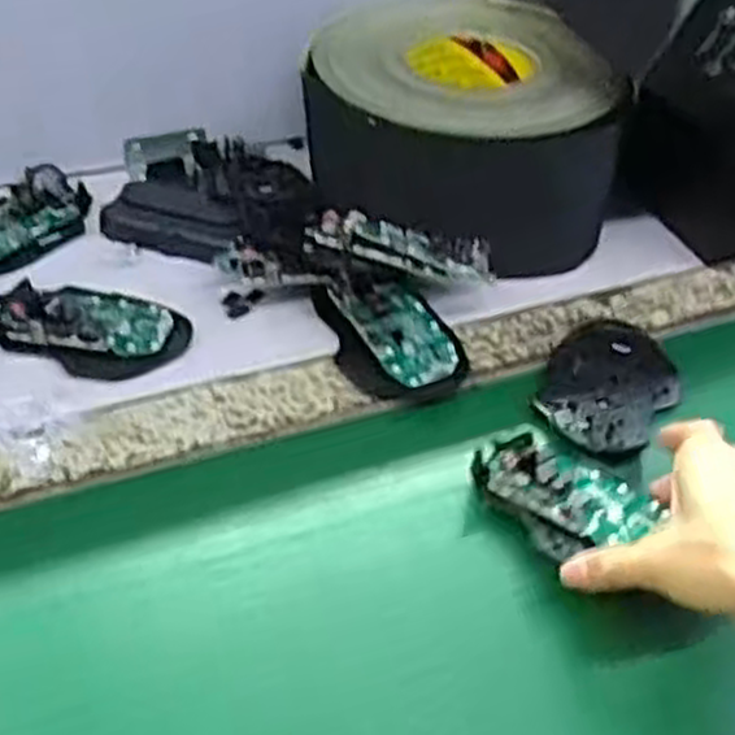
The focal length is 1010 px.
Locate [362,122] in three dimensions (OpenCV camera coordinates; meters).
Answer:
(-0.002, -0.146, 0.620)

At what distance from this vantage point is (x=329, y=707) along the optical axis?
1.533 feet

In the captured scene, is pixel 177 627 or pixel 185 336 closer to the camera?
pixel 177 627

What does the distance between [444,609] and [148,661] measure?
0.464 ft

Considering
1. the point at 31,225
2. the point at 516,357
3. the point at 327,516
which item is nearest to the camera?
the point at 327,516

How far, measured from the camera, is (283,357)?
1.939 feet

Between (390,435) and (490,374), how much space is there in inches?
3.06

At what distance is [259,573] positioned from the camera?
49.4 cm

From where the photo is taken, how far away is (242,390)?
22.51 inches

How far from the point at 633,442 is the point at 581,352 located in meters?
0.076

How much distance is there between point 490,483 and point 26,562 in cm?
22.9

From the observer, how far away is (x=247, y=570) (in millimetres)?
494

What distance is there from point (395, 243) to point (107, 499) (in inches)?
9.00

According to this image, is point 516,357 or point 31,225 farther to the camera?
point 31,225

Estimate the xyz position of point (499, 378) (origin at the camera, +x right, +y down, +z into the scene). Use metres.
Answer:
(0.077, 0.006, 0.584)

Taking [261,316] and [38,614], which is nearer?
[38,614]

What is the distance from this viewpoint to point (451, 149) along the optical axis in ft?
2.026

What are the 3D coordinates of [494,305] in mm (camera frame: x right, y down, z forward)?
(79, -38, 631)

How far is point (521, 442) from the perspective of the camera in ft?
1.770

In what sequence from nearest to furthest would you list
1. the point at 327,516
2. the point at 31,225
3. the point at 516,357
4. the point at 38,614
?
the point at 38,614
the point at 327,516
the point at 516,357
the point at 31,225

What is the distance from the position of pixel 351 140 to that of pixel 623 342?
20.7 centimetres

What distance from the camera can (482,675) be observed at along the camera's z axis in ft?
1.526

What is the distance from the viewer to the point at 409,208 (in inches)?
25.20
